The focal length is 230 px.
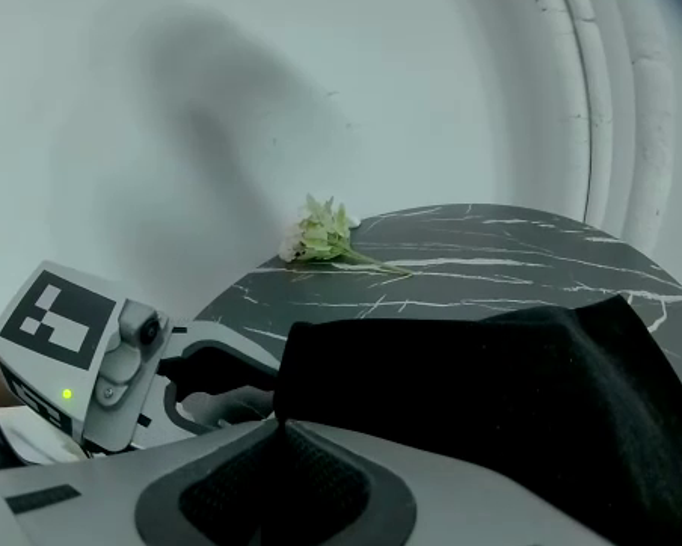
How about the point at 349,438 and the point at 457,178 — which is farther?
the point at 457,178

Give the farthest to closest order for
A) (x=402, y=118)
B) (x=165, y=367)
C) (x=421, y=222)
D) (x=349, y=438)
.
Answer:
(x=402, y=118)
(x=421, y=222)
(x=165, y=367)
(x=349, y=438)

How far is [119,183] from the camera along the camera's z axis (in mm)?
316

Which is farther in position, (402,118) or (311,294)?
(402,118)

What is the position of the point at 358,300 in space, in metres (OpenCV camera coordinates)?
(0.023, 0.035, 0.294)

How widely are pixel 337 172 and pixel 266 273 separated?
273 mm

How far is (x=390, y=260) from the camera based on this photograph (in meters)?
0.364

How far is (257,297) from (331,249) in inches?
6.08

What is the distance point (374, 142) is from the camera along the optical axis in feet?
1.698

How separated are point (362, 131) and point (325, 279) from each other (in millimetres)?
364

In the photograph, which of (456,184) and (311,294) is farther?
(456,184)

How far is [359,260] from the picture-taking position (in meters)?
0.386

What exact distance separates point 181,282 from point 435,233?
519 mm

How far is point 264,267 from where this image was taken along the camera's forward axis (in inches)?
18.71

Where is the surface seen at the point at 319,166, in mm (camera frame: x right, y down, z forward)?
(-40, -231, 488)

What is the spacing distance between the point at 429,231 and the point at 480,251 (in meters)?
0.108

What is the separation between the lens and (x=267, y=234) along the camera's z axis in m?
0.488

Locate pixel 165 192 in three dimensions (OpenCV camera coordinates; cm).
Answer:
(-33.5, -17.8, 36.7)

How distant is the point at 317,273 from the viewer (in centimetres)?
38.7

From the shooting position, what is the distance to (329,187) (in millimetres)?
510

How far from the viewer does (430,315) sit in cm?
24.2

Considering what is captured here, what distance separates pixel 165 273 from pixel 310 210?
341 millimetres

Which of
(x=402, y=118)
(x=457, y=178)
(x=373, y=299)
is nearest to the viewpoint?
(x=373, y=299)
